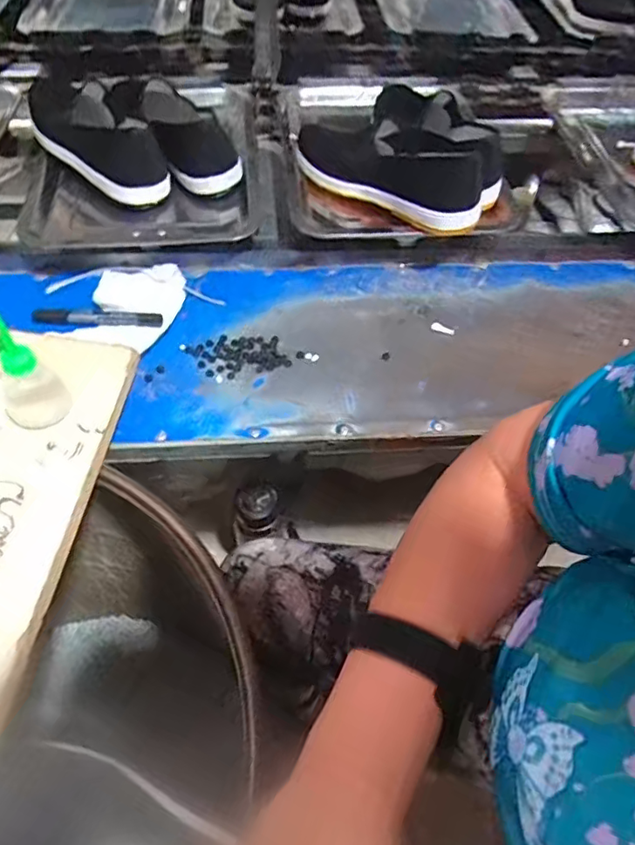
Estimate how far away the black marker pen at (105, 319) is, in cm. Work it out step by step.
Edge pixels: (31, 315), (163, 322)
True size across the line of sight ≈ 14.1 cm
Apparent size = √((163 - 31)² + (322 - 315)²) = 132 px
Focal length ≈ 560 px
Depth = focal length · true size / apparent size = 560 · 14.1 / 132 = 59.8 cm
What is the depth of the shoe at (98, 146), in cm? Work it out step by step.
Edge pixels: (28, 103), (170, 189)
True size across the line of sight ≈ 19.9 cm
Apparent size = √((170 - 28)² + (189 - 103)²) = 166 px
Depth = focal length · true size / apparent size = 560 · 19.9 / 166 = 67.1 cm
